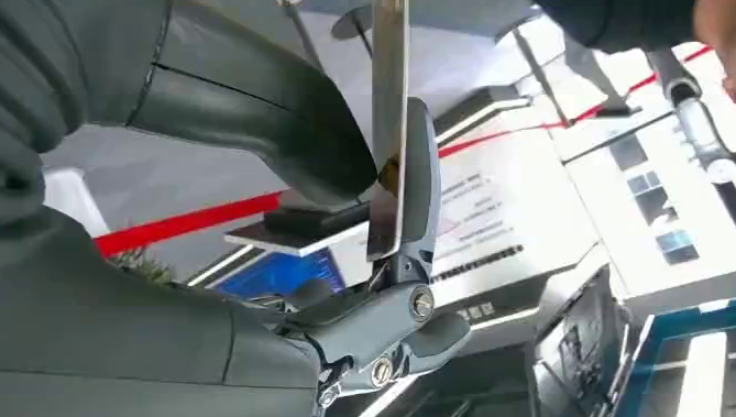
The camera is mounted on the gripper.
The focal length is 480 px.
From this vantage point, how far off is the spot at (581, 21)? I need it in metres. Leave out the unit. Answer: 0.729
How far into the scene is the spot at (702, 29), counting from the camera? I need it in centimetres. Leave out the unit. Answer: 70.1
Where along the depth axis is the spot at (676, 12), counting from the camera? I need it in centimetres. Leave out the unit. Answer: 70.6
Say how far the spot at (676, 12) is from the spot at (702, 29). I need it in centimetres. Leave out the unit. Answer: 4.6
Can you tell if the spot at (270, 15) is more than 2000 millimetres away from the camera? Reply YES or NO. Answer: NO
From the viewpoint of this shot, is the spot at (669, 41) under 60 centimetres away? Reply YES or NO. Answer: NO
